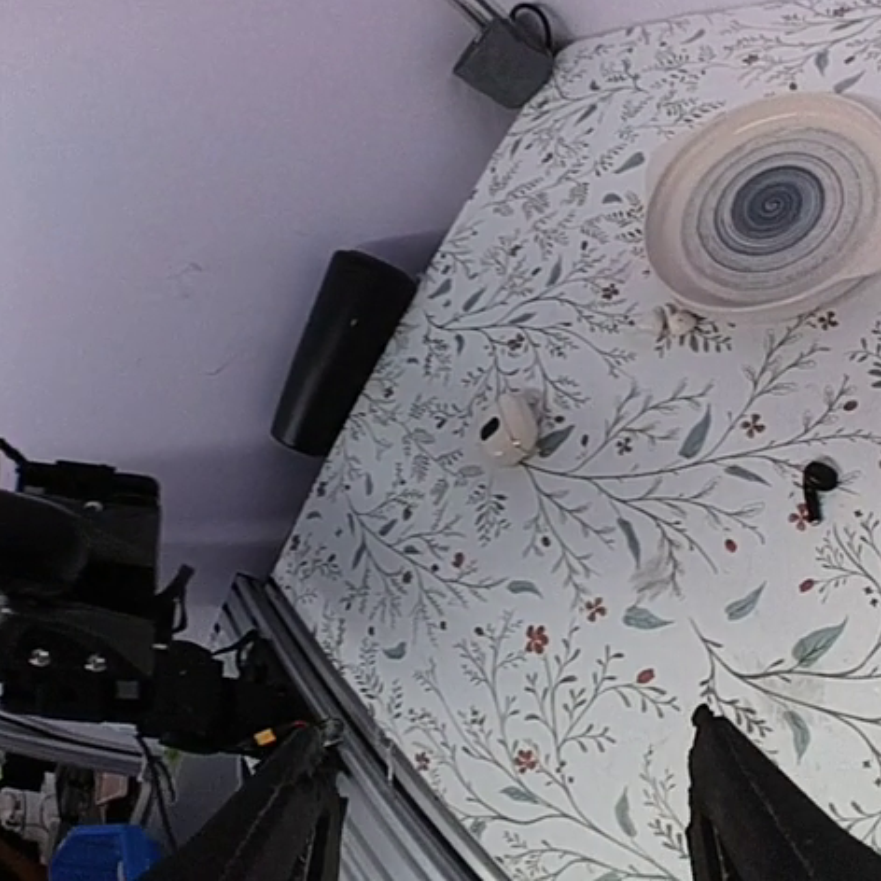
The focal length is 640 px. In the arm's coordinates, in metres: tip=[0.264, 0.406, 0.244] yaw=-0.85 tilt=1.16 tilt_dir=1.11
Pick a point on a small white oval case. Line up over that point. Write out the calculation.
Small white oval case: pixel (504, 432)
Where the gripper would land: (847, 741)
Offset right in the picture ≈ -0.177 m
Offset up in the picture ≈ 0.232 m
Picture right, in the arm's axes = (cos(yaw), sin(yaw)) = (cos(-0.85), sin(-0.85)) = (0.660, -0.751)
Picture up, in the arm's axes = (-sin(yaw), cos(yaw)) = (0.751, 0.660)
Move = offset right * picture right + offset up * picture up = -0.177 * (0.660, -0.751) + 0.232 * (0.751, 0.660) = (0.057, 0.286) m
New position = tip + move = (0.264, 0.406) + (0.057, 0.286) = (0.321, 0.692) m
Distance to move = sqrt(0.057^2 + 0.286^2) = 0.292 m
Lined up before the move (within 0.02 m)? 0.292 >= 0.02, so no
